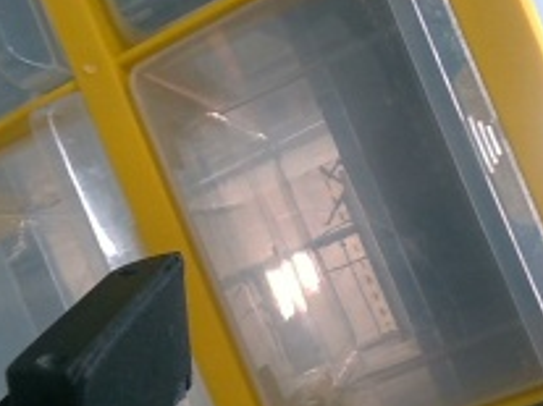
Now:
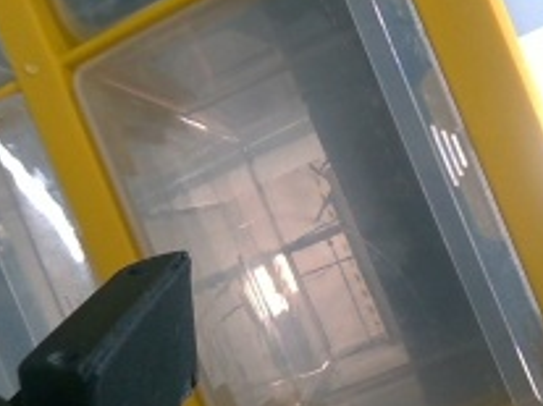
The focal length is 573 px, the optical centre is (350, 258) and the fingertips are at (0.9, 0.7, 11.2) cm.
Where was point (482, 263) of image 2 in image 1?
[516, 244]
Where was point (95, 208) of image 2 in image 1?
[150, 200]
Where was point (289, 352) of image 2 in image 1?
[321, 341]
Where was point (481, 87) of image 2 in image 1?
[513, 81]
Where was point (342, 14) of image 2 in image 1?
[381, 15]
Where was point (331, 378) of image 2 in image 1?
[358, 366]
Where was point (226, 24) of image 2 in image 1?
[258, 29]
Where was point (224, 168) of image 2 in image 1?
[252, 166]
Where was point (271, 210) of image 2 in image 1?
[297, 207]
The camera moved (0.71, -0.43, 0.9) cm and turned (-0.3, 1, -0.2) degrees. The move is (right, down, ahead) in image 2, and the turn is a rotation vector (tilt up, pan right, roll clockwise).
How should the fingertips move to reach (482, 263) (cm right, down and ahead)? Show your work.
Match in image 1: (516, 244)
Lens distortion: small
With the camera's turn undone = (516, 244) rotated by (0.3, -1, 0.2) degrees = (505, 242)
Shift in x = 505 - 482 = 23 px
Pixels from centre = 505 - 350 = 155 px
Depth = (focal length × move right - pixels from centre × move ahead) / shift = (573 × 0.71 - 155 × 0.9) / 23 = (406.83 - 139.5) / 23 = 267.33 / 23 = 11.6 cm
Right of the camera = (x - centre x) × depth / focal length = (482 - 350) × 11.6 / 573 = 2.7 cm
Down from the camera = (y - centre y) × depth / focal length = (263 - 258) × 11.6 / 573 = 0.1 cm
Offset = (right, down, depth) - fingertips = (2.7, 0.1, 11.6) - (0.9, 0.7, 11.2) = (1.8, -0.6, 0.4) cm
Between the fingers? maybe
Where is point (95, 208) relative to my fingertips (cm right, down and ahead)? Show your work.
Match in image 1: (150, 200)
Lens distortion: small
With the camera's turn undone = (150, 200) rotated by (0.3, -1, 0.2) degrees = (139, 196)
Shift in x = 139 - 95 = 44 px
Pixels from centre = 139 - 350 = -211 px
Depth = (focal length × move right - pixels from centre × move ahead) / shift = (573 × 0.71 - (-211) × 0.9) / 44 = (406.83 - (-189.9)) / 44 = 596.73 / 44 = 13.6 cm
Right of the camera = (x - centre x) × depth / focal length = (95 - 350) × 13.6 / 573 = -6.1 cm
Down from the camera = (y - centre y) × depth / focal length = (208 - 258) × 13.6 / 573 = -1.2 cm
Offset = (right, down, depth) - fingertips = (-6.1, -1.2, 13.6) - (0.9, 0.7, 11.2) = (-7.0, -1.9, 2.4) cm
Between the fingers? no
